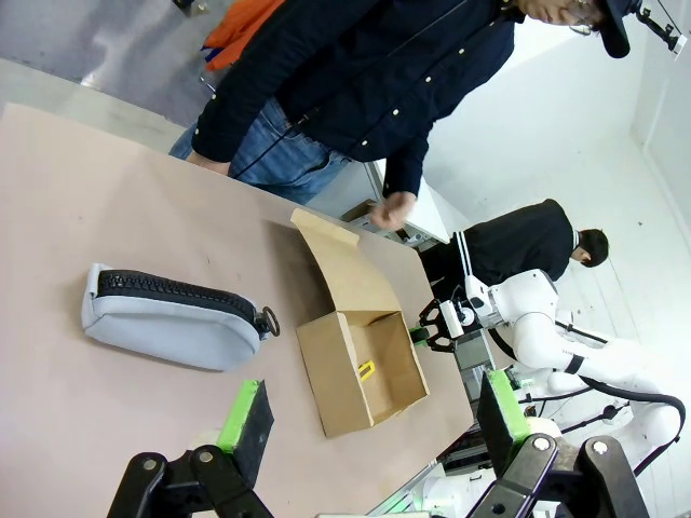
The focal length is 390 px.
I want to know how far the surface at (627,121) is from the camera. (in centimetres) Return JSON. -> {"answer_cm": 261.2}
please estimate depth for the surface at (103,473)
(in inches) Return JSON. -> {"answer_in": 11.3}
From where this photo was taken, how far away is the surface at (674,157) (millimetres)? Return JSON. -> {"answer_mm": 2275}
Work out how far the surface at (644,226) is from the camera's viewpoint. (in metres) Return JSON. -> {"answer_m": 2.700}
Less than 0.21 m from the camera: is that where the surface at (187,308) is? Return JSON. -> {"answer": false}
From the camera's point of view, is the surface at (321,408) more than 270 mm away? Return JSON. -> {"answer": true}
